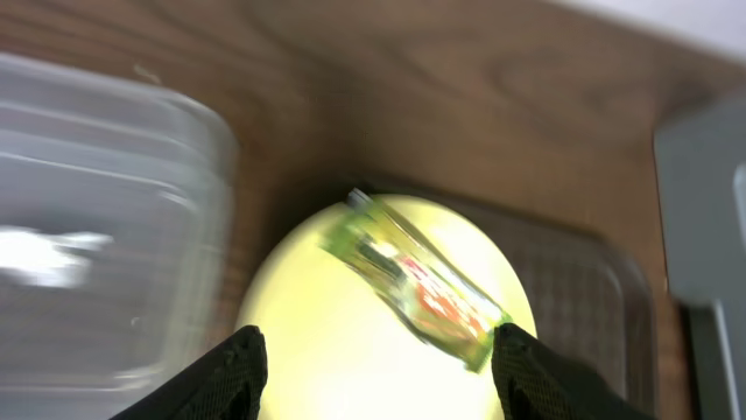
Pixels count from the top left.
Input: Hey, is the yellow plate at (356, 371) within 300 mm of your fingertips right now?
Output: Yes.
